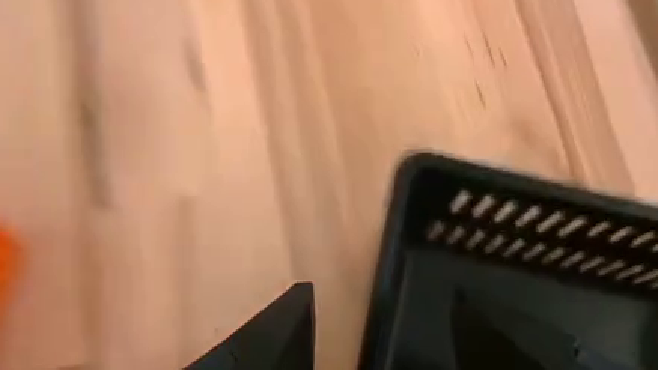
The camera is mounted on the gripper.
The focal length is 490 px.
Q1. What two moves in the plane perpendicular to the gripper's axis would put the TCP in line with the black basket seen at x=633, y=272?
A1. Shift 9.0 cm to the right and 2.2 cm down.

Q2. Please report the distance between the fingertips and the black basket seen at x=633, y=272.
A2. The black basket seen at x=633, y=272 is 10.8 cm away.

